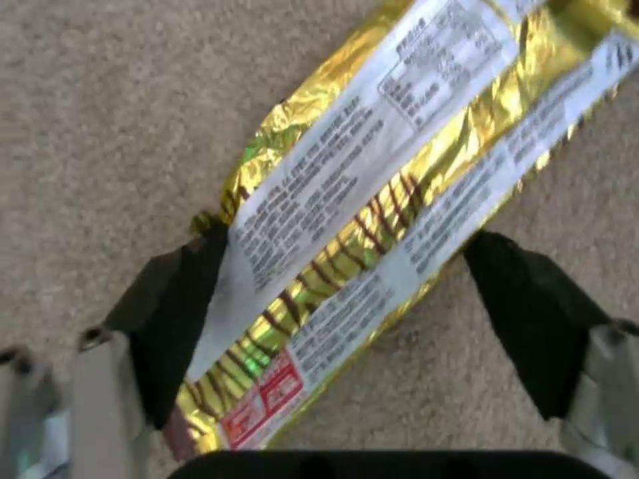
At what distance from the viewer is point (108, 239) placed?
0.379 ft

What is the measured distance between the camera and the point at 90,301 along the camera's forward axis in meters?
0.12

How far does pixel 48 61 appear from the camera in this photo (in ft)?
0.36

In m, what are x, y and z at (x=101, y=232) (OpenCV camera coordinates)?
(-0.079, -0.003, 0.115)

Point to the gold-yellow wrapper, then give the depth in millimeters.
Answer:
(373, 200), 111 millimeters

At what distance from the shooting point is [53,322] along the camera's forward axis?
0.12m

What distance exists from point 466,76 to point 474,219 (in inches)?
1.45

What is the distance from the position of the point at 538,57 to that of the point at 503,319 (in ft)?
0.23

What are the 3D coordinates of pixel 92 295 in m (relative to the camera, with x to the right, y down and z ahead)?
(-0.083, 0.015, 0.117)

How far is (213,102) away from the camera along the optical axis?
0.386ft

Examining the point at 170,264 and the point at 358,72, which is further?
the point at 358,72

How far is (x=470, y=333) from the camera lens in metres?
0.13

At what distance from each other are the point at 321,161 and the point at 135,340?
0.07 metres

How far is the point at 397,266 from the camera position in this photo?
0.11 metres

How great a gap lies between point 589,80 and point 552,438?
0.359 feet

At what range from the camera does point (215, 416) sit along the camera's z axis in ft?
0.40

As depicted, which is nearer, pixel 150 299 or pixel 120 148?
pixel 150 299
